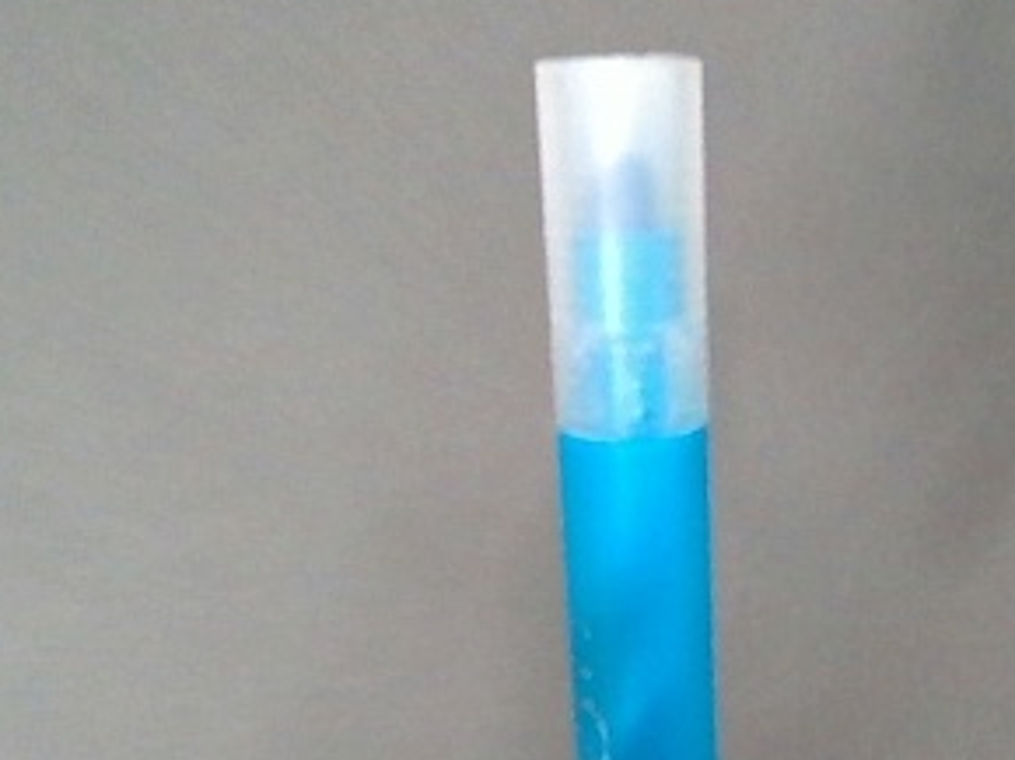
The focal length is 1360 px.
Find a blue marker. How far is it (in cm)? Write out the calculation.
Position in the image: (631, 614)
Opposite edges: (572, 653), (715, 649)
Size in pixels = √((715 - 572)² + (653 - 649)²) = 143 px
Real size ≈ 1.5 cm
Depth = focal length × real size / size in pixels = 1360 × 1.5 / 143 = 14.3 cm
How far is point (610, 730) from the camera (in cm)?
14.0
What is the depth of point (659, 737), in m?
0.139
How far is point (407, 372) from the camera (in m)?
0.260
